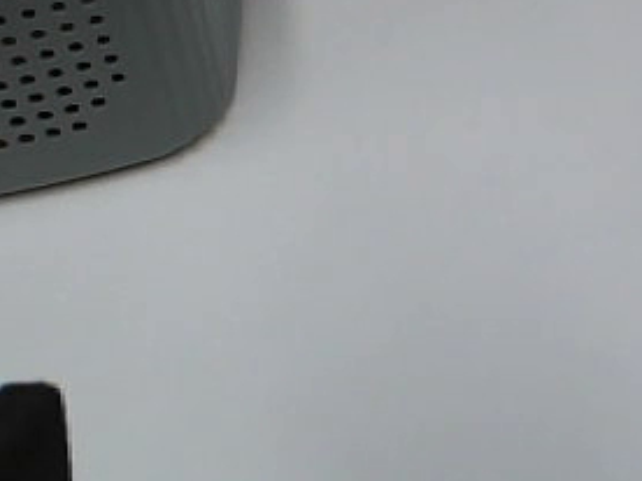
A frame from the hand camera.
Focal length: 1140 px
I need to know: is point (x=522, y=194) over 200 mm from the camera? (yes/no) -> yes
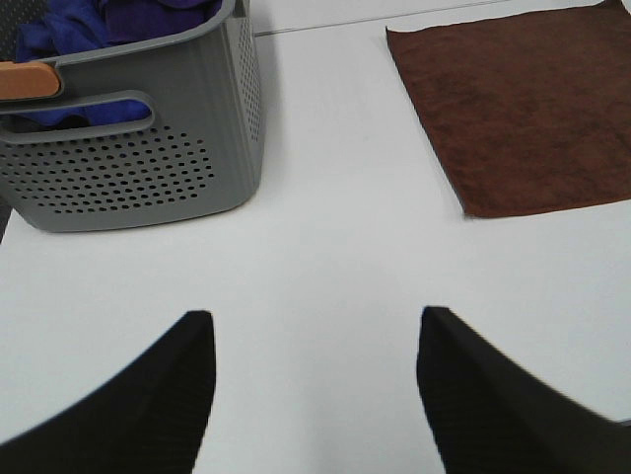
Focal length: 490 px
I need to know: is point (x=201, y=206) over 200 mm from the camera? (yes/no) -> yes
